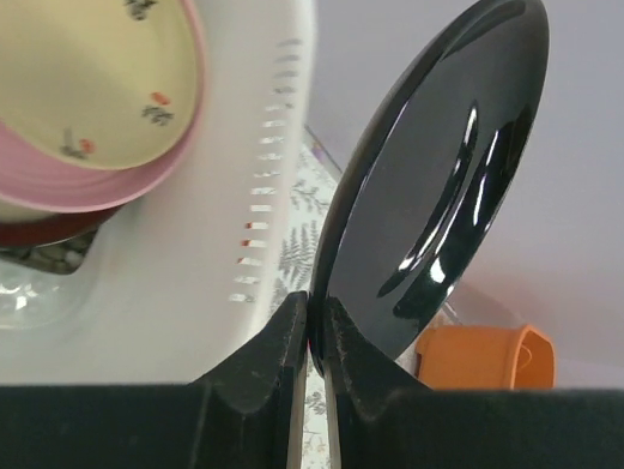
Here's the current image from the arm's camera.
Say the depth of the black plate at (x=435, y=184). Report lengths in inches.
=> I'd estimate 7.5 in.
Say the depth of the surface at (x=65, y=302). Report lengths in inches.
=> I'd estimate 13.1 in.
Say the depth of the surface at (x=362, y=252). Report lengths in inches.
=> I'd estimate 6.5 in.
Say the depth of the surface at (x=280, y=415). Report lengths in inches.
=> I'd estimate 3.3 in.
Say the depth of the surface at (x=144, y=242). Report lengths in inches.
=> I'd estimate 13.9 in.
Say the depth of the surface at (x=59, y=284). Report lengths in inches.
=> I'd estimate 13.0 in.
Give the depth of the surface at (x=140, y=226) relative to the camera. Report lengths in inches.
=> Roughly 14.2 in from the viewpoint.
